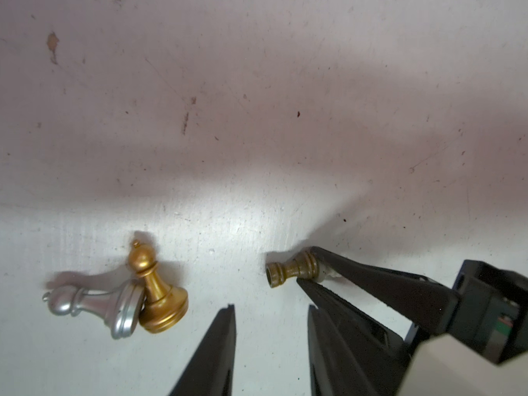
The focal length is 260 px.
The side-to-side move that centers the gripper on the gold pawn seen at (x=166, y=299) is two inches to the left.
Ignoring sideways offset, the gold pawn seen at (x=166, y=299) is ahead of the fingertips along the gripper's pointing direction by one inch.
